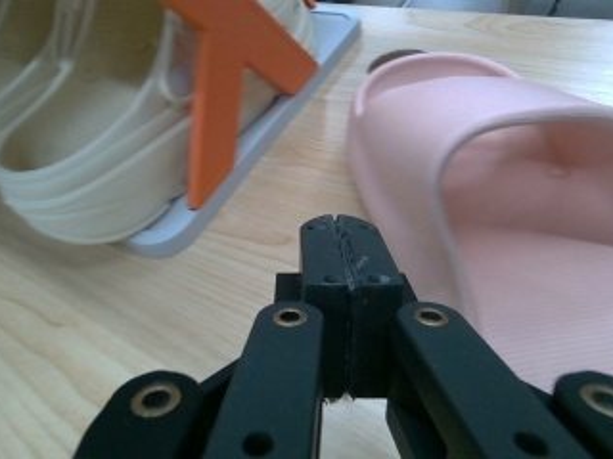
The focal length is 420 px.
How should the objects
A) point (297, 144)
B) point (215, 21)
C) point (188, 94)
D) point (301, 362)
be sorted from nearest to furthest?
point (301, 362) → point (215, 21) → point (188, 94) → point (297, 144)

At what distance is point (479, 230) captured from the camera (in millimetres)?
182

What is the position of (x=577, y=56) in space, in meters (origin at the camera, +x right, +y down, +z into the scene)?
(0.176, -0.112, 0.270)

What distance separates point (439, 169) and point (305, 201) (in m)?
0.103

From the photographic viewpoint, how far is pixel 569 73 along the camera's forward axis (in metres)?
0.261

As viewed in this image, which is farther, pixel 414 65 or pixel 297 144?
pixel 297 144

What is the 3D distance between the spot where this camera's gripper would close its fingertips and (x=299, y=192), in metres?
0.133

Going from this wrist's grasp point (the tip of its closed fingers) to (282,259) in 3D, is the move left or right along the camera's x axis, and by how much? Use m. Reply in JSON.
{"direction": "left", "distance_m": 0.020}

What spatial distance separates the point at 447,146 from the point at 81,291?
0.660 feet

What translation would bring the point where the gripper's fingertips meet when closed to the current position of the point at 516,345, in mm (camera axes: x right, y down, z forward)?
(60, 31, 21)

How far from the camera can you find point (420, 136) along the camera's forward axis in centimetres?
16.0

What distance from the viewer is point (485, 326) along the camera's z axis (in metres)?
0.141

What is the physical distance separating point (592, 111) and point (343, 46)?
0.718ft

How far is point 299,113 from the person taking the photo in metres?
0.288

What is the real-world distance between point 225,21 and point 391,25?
0.183 metres

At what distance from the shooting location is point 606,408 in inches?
2.17

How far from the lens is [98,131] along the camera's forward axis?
0.799 ft

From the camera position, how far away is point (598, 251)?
157 mm

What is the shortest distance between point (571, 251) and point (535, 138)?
0.059 m

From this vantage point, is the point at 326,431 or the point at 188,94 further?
the point at 188,94

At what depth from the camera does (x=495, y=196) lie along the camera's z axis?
0.625 ft

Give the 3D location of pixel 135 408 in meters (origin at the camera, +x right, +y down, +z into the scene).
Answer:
(-0.023, 0.024, 0.056)

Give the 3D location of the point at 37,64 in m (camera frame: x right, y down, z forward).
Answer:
(-0.170, -0.105, 0.259)

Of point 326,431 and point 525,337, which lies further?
point 326,431

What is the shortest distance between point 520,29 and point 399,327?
311 mm

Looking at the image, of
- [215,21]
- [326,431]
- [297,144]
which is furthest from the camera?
[297,144]

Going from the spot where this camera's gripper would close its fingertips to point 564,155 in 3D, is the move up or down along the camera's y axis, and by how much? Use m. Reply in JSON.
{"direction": "up", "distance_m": 0.039}
